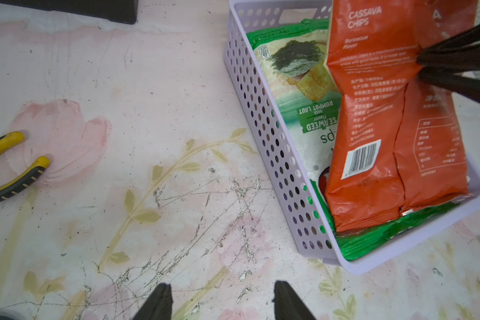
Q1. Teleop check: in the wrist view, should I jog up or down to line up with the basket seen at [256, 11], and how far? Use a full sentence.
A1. In the tool frame, the up-or-down offset from the tool line to the basket seen at [256, 11] is 14.8 centimeters up.

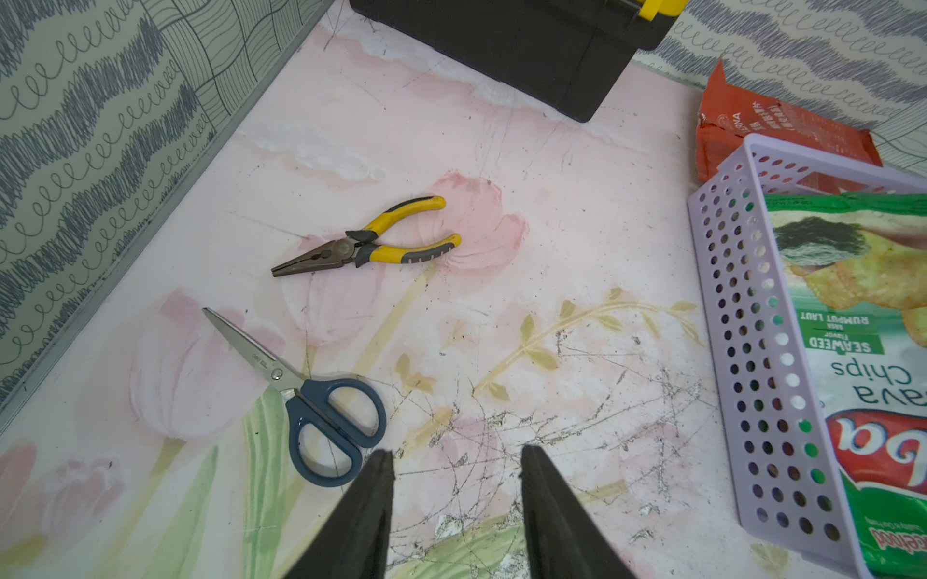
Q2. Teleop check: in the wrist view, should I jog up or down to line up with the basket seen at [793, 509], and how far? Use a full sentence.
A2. In the tool frame, the up-or-down offset from the tool line to the basket seen at [793, 509] is 14.6 centimeters down.

